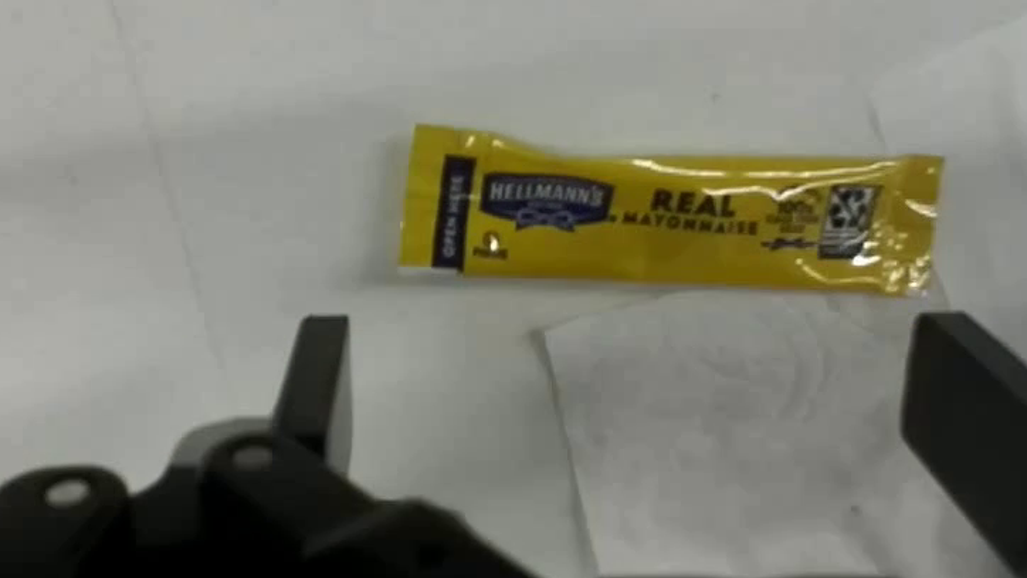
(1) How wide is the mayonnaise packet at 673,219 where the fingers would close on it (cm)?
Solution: I'd estimate 2.6 centimetres.
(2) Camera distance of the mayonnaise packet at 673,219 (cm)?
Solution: Roughly 20.4 centimetres from the viewpoint.
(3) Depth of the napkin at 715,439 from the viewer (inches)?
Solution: Roughly 9.2 inches.
